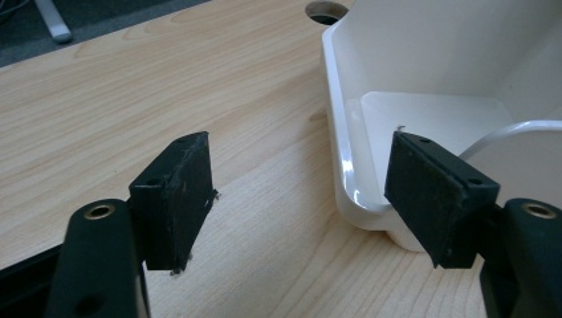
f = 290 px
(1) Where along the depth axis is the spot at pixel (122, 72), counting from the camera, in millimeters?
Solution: ~233 mm.
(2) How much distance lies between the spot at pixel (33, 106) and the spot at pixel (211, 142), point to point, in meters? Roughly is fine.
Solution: ~0.13 m.
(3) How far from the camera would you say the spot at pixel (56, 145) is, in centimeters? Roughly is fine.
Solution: ~19 cm.
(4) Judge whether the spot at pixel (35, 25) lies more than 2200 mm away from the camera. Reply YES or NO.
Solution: NO.
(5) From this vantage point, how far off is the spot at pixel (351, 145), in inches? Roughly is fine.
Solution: ~8 in.
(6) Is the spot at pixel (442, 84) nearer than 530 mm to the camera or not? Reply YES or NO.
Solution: YES.
